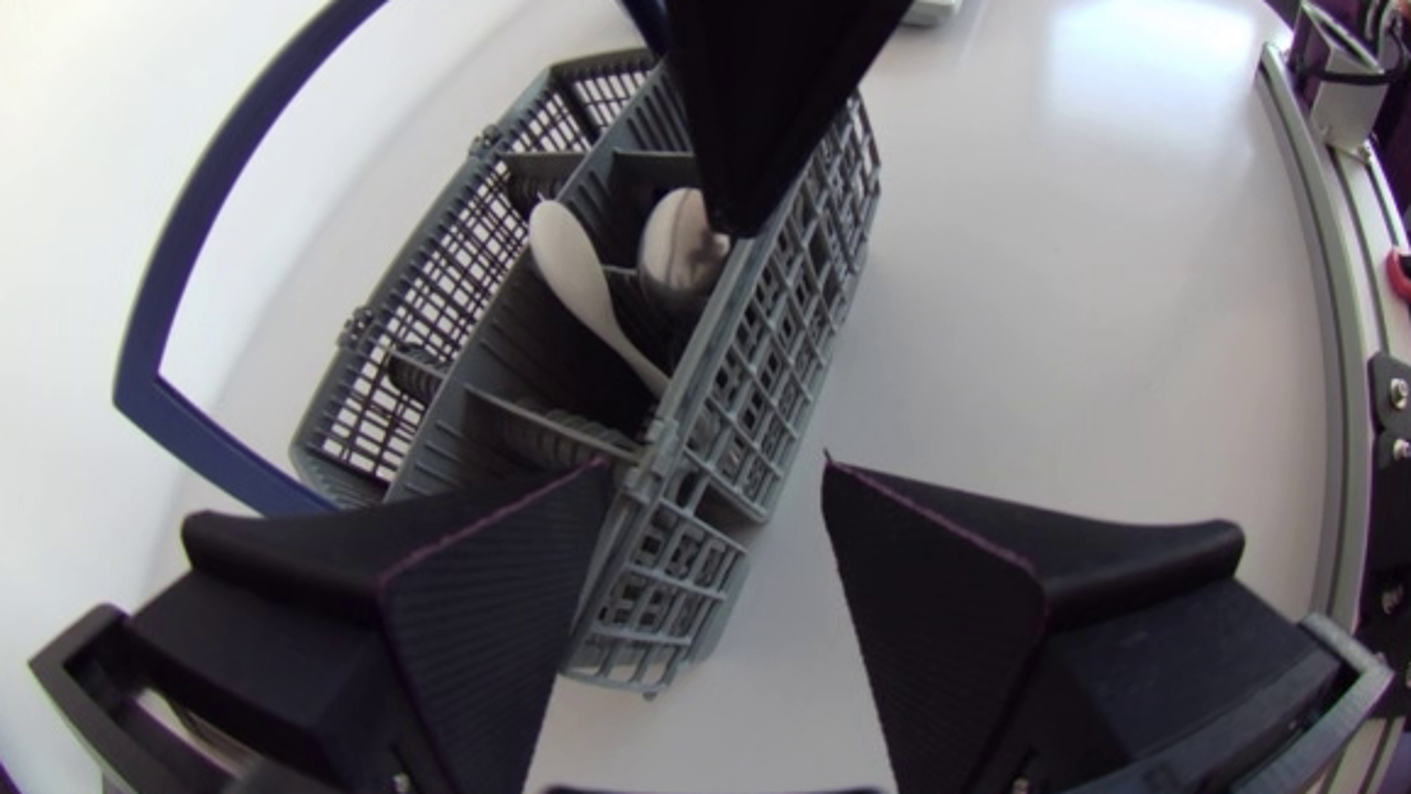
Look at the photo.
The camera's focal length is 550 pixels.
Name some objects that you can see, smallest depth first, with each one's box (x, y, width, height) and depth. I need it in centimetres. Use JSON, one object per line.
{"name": "metal spoon", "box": [637, 188, 93, 132], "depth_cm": 15.0}
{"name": "gray plastic cutlery basket", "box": [290, 51, 589, 643], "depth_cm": 15.6}
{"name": "white plastic spoon", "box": [530, 200, 139, 198], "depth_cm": 16.4}

